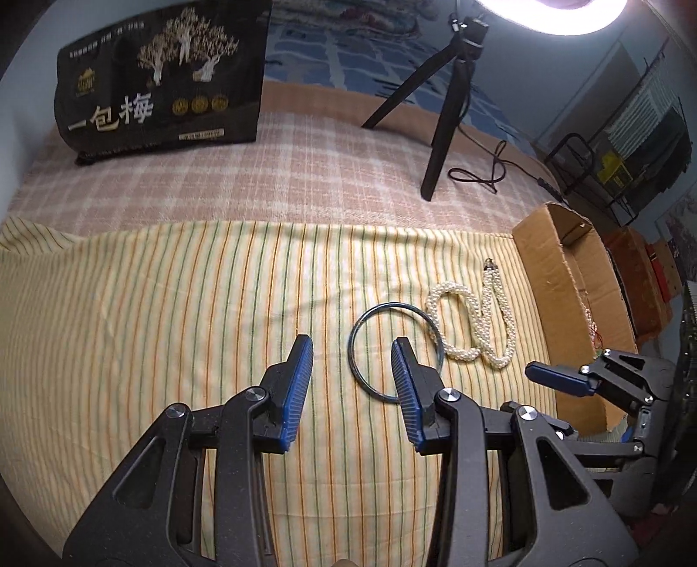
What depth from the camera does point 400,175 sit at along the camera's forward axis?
10.68 inches

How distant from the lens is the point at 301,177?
229 mm

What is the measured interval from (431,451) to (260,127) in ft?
1.01

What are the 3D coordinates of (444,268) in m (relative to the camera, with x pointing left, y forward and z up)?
(-0.082, 0.223, 0.006)

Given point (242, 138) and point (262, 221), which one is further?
point (242, 138)

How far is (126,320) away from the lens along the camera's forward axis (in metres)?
0.13

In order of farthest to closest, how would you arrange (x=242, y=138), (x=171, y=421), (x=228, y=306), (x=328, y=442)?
(x=242, y=138) > (x=228, y=306) > (x=328, y=442) > (x=171, y=421)

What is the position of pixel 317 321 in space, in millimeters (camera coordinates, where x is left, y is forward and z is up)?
(21, 173, -30)

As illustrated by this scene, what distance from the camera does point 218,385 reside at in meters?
0.14

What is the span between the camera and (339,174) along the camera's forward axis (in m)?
0.24

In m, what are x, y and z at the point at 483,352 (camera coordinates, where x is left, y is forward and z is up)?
(-0.109, 0.194, -0.063)

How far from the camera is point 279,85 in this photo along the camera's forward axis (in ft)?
0.99

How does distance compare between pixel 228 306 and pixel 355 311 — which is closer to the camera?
pixel 228 306

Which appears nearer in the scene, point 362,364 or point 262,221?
point 362,364

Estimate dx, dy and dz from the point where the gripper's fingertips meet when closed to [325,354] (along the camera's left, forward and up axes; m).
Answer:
(0.015, 0.035, -0.016)

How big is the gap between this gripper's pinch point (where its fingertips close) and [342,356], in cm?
4.1

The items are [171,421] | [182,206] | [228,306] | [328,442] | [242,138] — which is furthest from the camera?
[242,138]

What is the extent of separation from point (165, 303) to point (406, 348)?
150 millimetres

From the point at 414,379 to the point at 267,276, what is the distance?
0.409 feet

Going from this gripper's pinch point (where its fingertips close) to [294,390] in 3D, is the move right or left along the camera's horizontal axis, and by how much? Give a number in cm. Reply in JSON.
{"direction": "left", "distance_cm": 1.8}

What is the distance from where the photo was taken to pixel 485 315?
0.696 feet

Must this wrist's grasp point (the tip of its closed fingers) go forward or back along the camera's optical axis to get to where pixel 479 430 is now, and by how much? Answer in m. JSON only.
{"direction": "back", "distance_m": 0.071}

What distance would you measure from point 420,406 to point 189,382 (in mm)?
134

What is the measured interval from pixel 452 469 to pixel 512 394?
0.629 feet

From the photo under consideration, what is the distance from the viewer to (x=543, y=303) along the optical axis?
0.23m

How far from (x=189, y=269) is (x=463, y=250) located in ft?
0.75

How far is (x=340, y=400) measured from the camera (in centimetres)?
15.4
